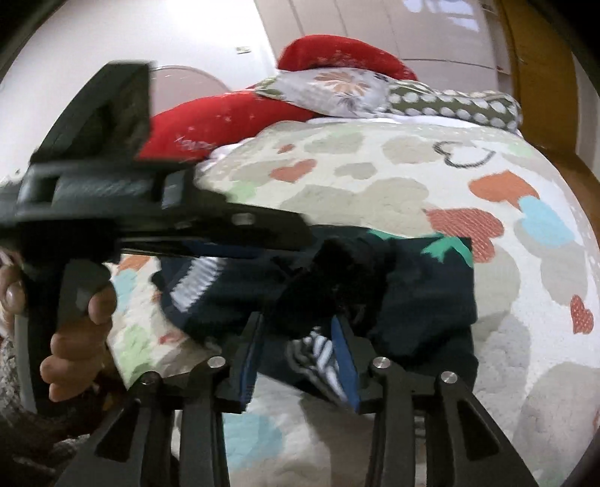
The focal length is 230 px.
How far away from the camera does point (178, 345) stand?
0.630 ft

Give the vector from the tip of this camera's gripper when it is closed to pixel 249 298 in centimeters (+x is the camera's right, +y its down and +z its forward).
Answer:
(-3.8, -0.4, 5.0)

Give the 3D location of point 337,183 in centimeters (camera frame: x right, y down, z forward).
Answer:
(6.0, -10.8, 31.8)

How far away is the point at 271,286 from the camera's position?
0.574 feet

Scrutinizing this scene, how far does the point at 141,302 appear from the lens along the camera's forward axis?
0.256 metres

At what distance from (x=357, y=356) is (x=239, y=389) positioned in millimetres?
44

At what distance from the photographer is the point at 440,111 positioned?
438 millimetres

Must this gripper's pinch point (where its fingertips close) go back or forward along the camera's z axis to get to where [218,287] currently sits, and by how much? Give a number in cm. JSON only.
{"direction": "forward", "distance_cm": 7.2}

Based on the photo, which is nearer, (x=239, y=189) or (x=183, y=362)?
(x=183, y=362)

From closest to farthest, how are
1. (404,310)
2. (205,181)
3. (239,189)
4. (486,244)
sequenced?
(404,310), (486,244), (239,189), (205,181)

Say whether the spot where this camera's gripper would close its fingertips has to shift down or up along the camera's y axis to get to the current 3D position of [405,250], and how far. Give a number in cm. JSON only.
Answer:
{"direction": "up", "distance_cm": 4.2}

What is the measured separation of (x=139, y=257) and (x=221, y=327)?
279 mm

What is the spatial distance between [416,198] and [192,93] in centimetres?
182.5

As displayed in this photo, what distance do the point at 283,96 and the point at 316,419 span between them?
82.0cm

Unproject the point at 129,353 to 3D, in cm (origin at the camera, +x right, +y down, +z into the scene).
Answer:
(-19.7, 11.3, 20.2)

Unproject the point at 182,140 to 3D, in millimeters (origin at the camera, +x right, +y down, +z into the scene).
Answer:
(-392, -403, 648)

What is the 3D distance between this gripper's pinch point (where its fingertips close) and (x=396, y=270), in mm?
68

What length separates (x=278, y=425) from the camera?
0.400ft

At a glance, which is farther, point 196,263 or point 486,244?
point 196,263

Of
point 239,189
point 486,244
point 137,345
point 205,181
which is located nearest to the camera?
point 486,244

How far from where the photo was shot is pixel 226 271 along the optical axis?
0.686 feet

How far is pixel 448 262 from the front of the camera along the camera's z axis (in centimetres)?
12.4

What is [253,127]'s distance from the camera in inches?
26.64

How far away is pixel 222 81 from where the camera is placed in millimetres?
1442

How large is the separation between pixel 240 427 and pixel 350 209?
0.815ft

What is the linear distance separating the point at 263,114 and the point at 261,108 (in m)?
0.026

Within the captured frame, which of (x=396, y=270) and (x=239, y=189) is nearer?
(x=396, y=270)
